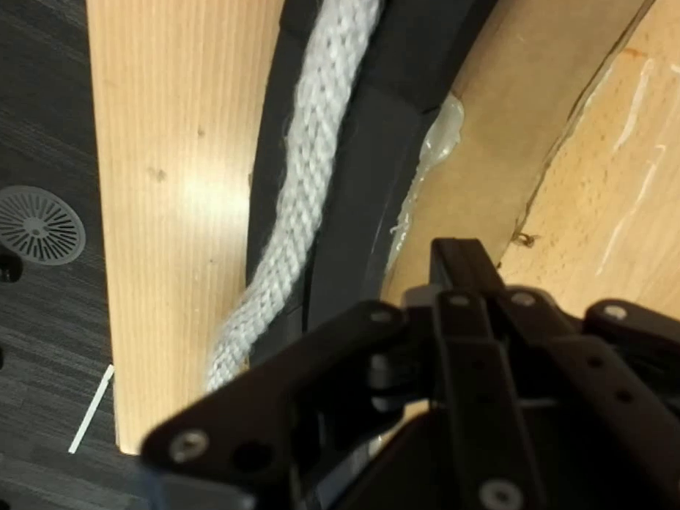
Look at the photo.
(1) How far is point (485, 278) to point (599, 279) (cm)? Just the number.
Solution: 18.6
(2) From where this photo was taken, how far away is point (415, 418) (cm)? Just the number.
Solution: 9.2
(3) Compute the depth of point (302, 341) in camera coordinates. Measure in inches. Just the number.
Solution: 4.4
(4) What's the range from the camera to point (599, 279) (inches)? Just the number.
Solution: 11.5
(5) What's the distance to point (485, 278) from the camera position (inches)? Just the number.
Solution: 5.5
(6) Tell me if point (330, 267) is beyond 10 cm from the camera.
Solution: yes
